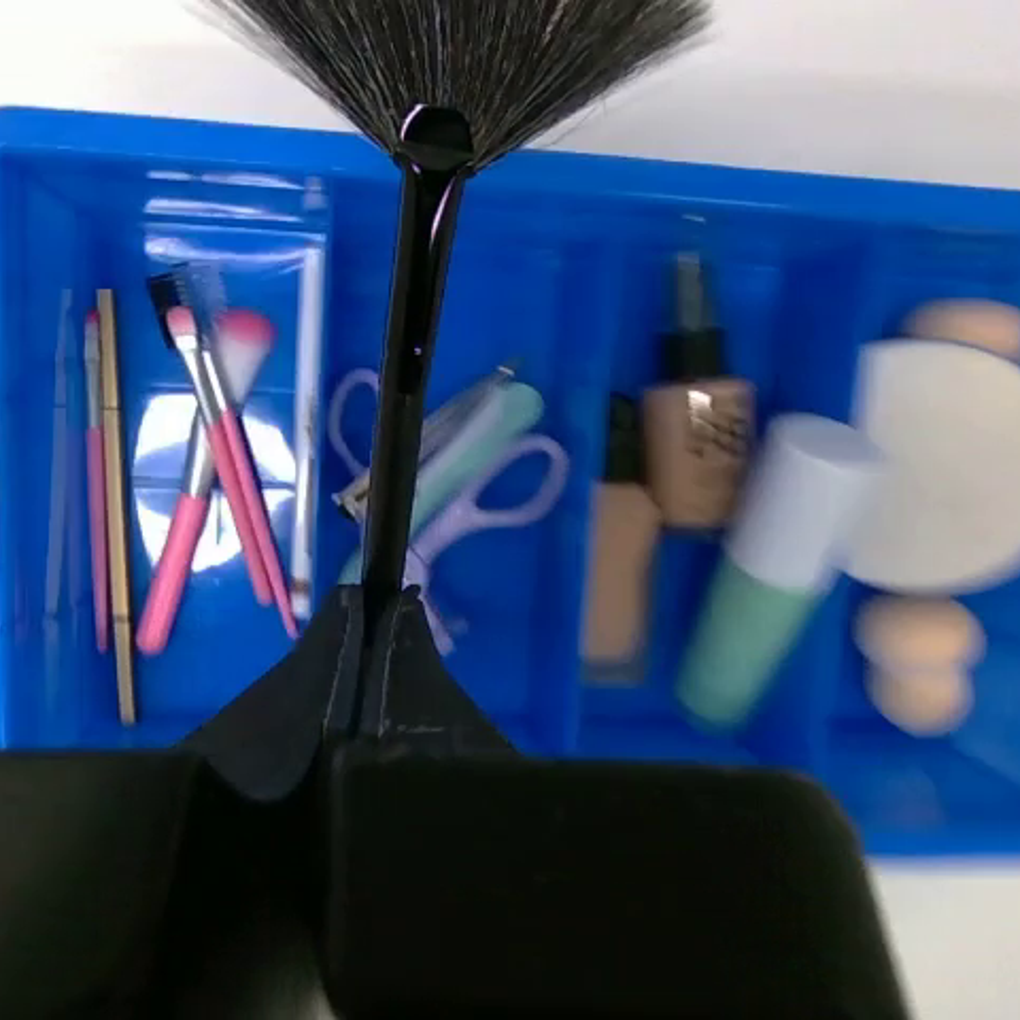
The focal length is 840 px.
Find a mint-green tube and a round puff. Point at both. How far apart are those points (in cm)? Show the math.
Mint-green tube: at (753, 621), depth: about 26.9 cm
Round puff: at (899, 632), depth: about 29.5 cm
Difference in the image plane: about 6.4 cm
Depth difference = 29.5 - 26.9 = 2.6 cm
Straight-line distance = sqrt(difference in the image plane^2 + depth difference^2) = sqrt(6.4^2 + 2.6^2) = 6.9 cm
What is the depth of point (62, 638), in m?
0.265
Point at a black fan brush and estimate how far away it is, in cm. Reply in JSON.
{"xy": [451, 83], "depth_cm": 10.3}
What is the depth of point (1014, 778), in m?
0.282
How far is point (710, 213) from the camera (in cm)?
23.2
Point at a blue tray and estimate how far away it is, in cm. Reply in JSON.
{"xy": [568, 239], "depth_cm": 27.1}
